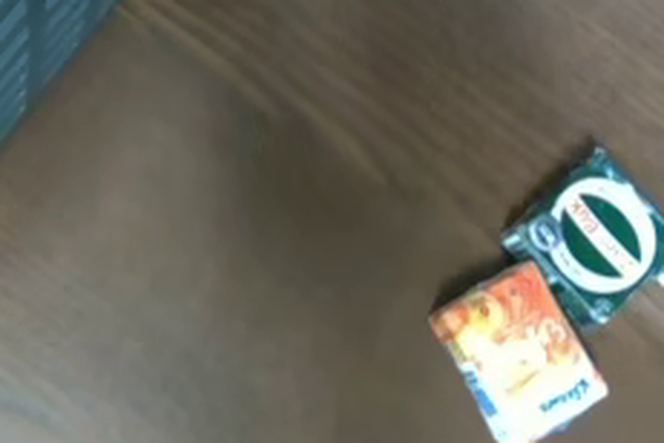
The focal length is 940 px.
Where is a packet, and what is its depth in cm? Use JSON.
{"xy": [587, 234], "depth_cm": 44.9}
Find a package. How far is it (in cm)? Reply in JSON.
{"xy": [507, 335], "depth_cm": 42.8}
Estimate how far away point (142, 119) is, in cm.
44.7
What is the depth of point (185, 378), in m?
0.435
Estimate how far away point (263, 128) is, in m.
0.455
